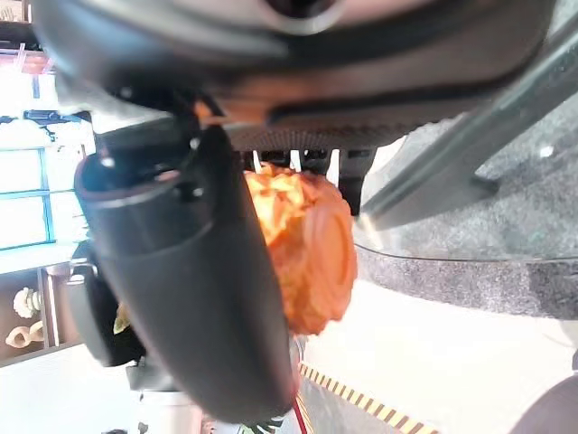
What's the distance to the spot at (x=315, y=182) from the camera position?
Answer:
Roughly 12.1 centimetres from the viewpoint.
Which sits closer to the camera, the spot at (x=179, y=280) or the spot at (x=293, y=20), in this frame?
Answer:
The spot at (x=293, y=20).
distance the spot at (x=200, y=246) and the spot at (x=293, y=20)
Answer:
My estimate is 4.8 centimetres.
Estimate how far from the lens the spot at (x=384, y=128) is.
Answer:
The spot at (x=384, y=128) sits about 7.1 centimetres away.
